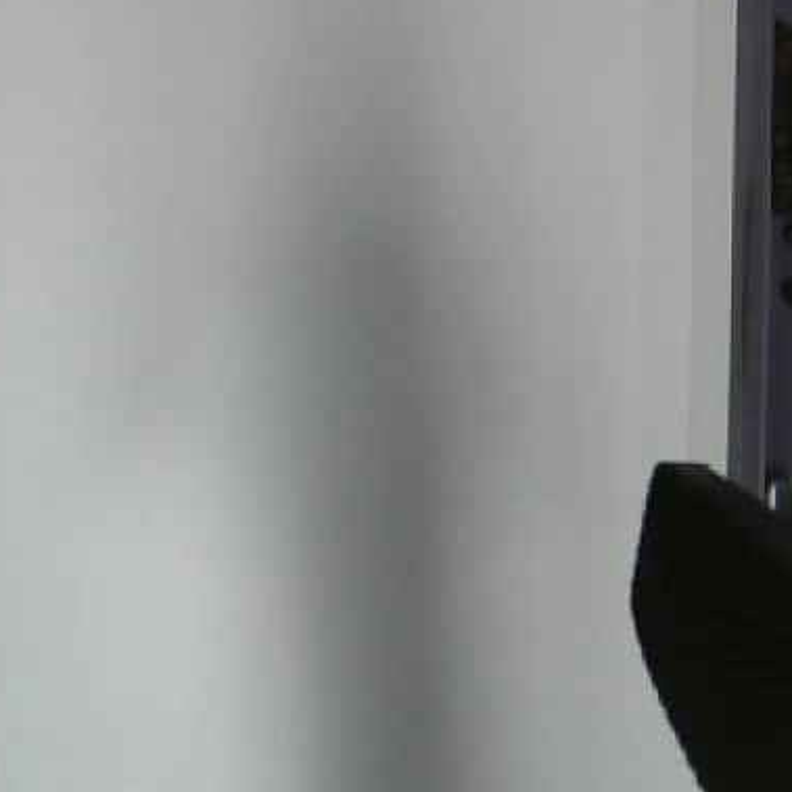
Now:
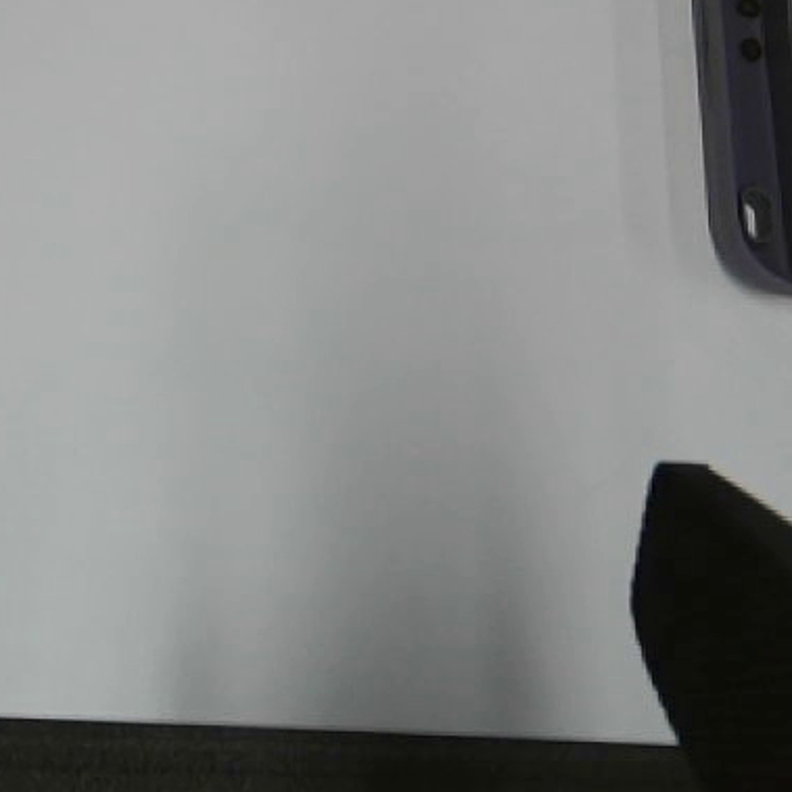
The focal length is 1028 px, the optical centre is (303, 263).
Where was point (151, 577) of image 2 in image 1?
out of view
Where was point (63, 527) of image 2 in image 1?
out of view
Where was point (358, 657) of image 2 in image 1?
out of view
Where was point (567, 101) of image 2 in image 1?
[588, 350]
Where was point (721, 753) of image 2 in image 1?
on the gripper
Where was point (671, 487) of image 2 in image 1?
on the gripper
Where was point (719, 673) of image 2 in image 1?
on the gripper
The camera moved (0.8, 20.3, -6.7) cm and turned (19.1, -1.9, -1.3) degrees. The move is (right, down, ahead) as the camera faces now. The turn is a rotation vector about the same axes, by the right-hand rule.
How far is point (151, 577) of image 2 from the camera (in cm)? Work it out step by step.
Same point in image 1: out of view, so can't triangulate
Depth by eye ~ 32.3 cm
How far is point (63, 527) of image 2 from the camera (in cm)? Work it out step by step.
Same point in image 1: out of view, so can't triangulate
Depth by eye ~ 32.8 cm
